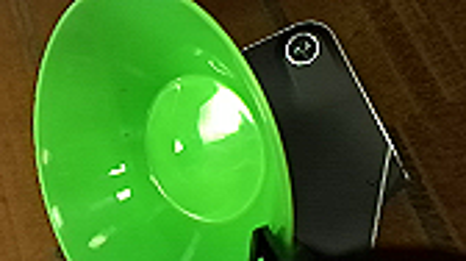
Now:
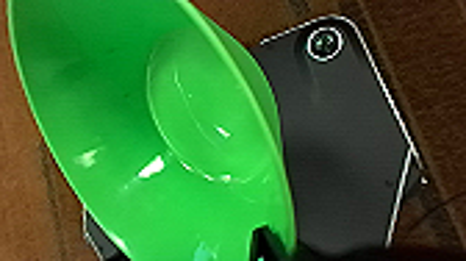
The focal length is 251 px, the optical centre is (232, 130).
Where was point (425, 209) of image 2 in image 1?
[412, 201]
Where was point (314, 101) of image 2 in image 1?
[296, 105]
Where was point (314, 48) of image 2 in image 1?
[293, 54]
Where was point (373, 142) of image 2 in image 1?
[353, 143]
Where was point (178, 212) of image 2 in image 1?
[157, 225]
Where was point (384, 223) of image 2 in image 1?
[368, 221]
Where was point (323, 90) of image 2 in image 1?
[303, 94]
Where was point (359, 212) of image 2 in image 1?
[344, 211]
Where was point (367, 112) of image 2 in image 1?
[346, 114]
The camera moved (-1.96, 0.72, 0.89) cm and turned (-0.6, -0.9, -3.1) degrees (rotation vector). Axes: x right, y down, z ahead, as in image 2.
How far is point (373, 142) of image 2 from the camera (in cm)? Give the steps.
Same point in image 1: (353, 143)
Lens distortion: small
Without the rotation = (353, 143) rotated by (0.6, 0.9, 3.1) degrees = (357, 147)
Parallax in x = 357 - 373 = -16 px
Pixels from centre = 357 - 232 = 125 px
Depth = (focal length · move right - pixels from centre · move ahead) / parallax = (251 · (-1.96) - 125 · 0.89) / (-16) = (-491.96 - 111.25) / (-16) = -603.21 / (-16) = 37.7 cm
